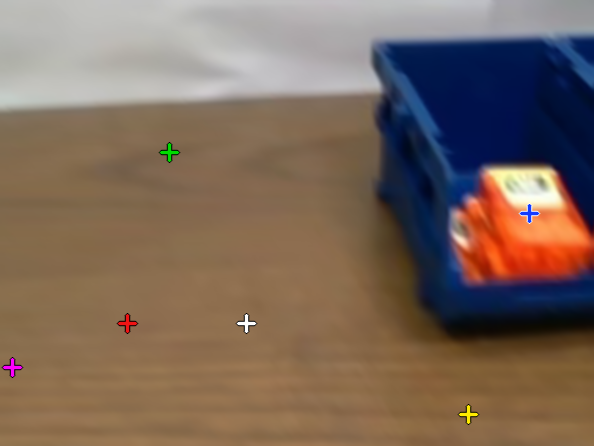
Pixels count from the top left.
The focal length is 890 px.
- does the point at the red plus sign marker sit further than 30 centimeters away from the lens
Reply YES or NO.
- YES
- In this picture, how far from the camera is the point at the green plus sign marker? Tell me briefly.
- I'd estimate 54.1 centimeters.
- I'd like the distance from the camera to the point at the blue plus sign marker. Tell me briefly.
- Estimated at 39.5 centimeters.
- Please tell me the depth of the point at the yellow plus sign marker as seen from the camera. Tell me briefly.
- Looks like 35.3 centimeters.
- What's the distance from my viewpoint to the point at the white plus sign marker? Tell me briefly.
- Close to 40.1 centimeters.
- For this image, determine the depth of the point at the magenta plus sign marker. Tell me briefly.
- 37.1 centimeters from the camera.
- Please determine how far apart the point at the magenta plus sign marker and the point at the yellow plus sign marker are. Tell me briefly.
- roughly 18.9 centimeters
